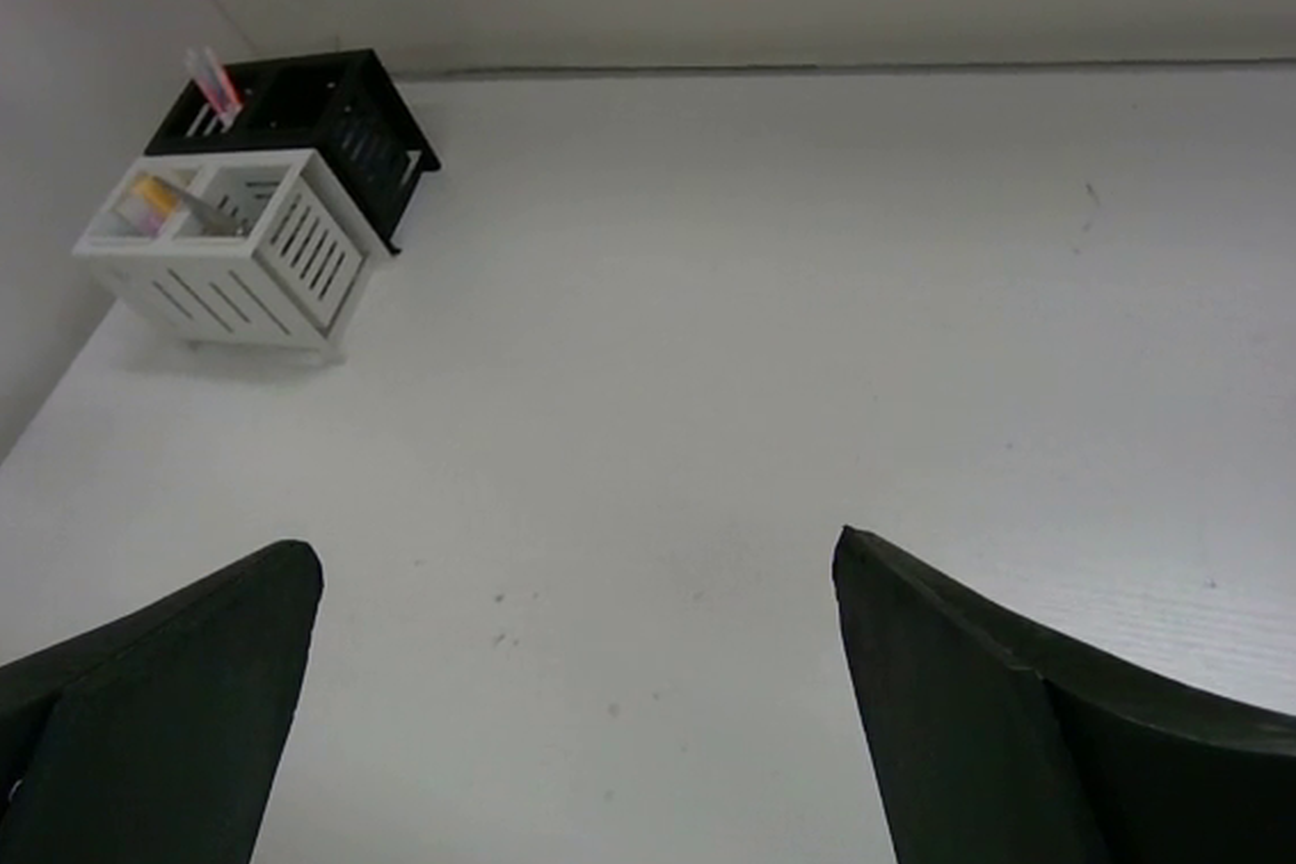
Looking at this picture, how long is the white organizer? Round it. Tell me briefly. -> Looks like 9 inches.
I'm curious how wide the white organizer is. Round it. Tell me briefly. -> About 6 inches.
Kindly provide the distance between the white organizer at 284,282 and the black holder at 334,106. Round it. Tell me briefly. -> approx 6 inches
